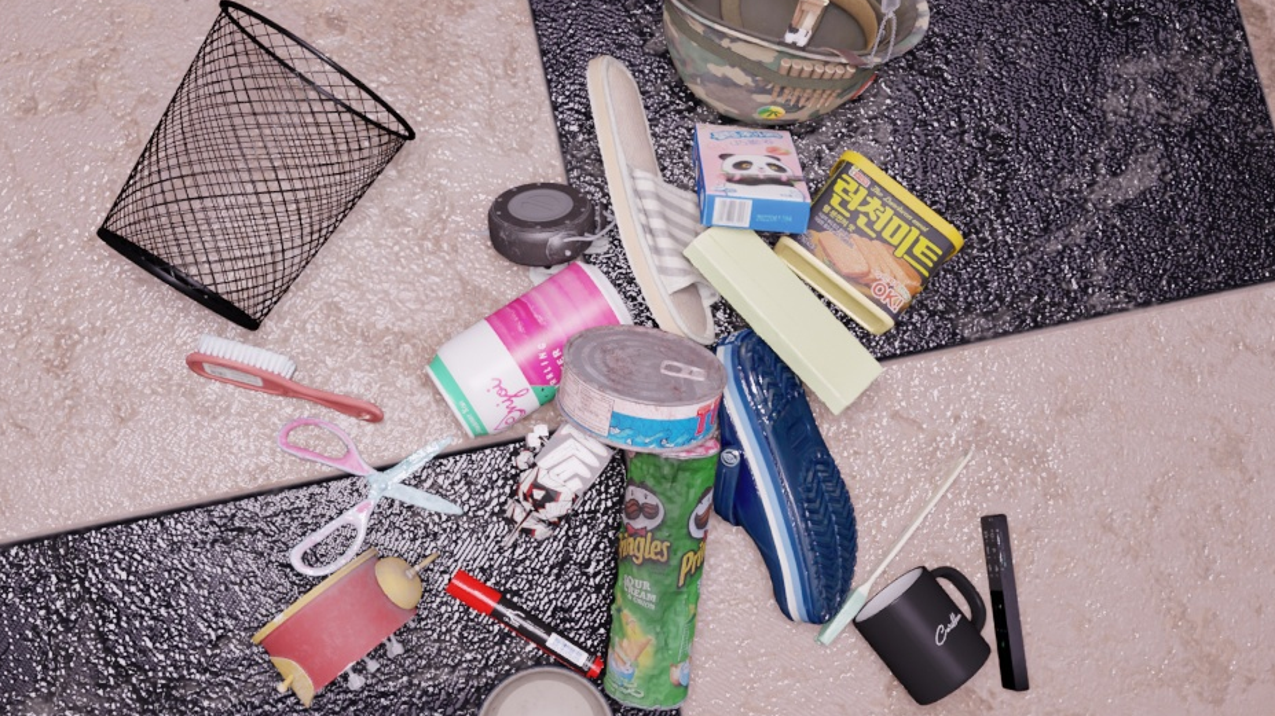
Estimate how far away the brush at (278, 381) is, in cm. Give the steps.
Opposite edges: (187, 355), (382, 410)
Actual size across the line of sight ≈ 17.2 cm
Apparent size = √((382 − 187)² + (410 − 355)²) = 203 px
Focal length ≈ 1260 px
Depth = focal length × actual size / apparent size = 1260 × 17.2 / 203 = 106.8 cm
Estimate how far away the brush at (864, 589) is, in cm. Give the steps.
Opposite edges: (973, 452), (817, 643)
Actual size across the line of sight ≈ 21.3 cm
Apparent size = √((973 − 817)² + (643 − 452)²) = 247 px
Depth = focal length × actual size / apparent size = 1260 × 21.3 / 247 = 108.7 cm
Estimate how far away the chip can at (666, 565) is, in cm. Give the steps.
Opposite edges: (673, 457), (647, 710)
Actual size across the line of sight ≈ 20.5 cm
Apparent size = √((673 − 647)² + (710 − 457)²) = 254 px
Depth = focal length × actual size / apparent size = 1260 × 20.5 / 254 = 101.7 cm
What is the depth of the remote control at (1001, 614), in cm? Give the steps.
Opposite edges: (992, 514), (1016, 690)
Actual size across the line of sight ≈ 15.4 cm
Apparent size = √((1016 − 992)² + (690 − 514)²) = 178 px
Depth = focal length × actual size / apparent size = 1260 × 15.4 / 178 = 109.0 cm
